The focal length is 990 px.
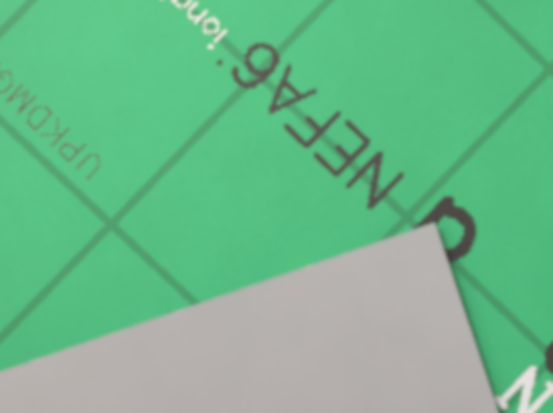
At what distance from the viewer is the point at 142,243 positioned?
178mm

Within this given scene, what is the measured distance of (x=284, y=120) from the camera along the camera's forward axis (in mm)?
173

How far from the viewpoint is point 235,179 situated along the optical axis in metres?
0.17

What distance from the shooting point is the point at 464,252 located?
0.574 feet

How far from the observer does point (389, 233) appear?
17.5 centimetres

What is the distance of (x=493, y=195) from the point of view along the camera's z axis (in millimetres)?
173

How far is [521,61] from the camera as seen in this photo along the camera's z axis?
6.70 inches

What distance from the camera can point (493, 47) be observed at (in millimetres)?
170
